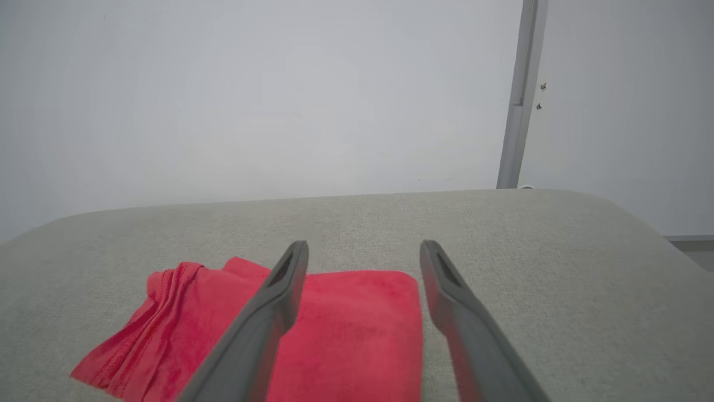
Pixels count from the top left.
Prompt: please estimate depth for the pale smooth wall at <223, 112>
A. 45 inches B. 22 inches
Response: B.

Prompt: does the grey upright post at <521, 101> sit further than 45 inches away from the lens
A. Yes B. No
Response: B.

Prompt: How far is the spot at pixel <306, 149> from me, looking through this camera?
A. 44 inches B. 23 inches
Response: B.

Prompt: depth from camera for the spot at pixel <118, 367>
A. 7 inches B. 5 inches
Response: A.

Prompt: Estimate how far from the lens the spot at pixel <569, 18> is.
A. 18 inches B. 9 inches
Response: A.

Prompt: Quick one: depth of the spot at pixel <72, 196>?
A. 12 inches B. 26 inches
Response: B.

Prompt: Tell me the distance from the viewpoint to the spot at pixel <212, 220>.
A. 33 inches B. 16 inches C. 8 inches
Response: B.

Prompt: The spot at pixel <395, 254> closer than 20 inches to the lens?
A. No B. Yes
Response: B.

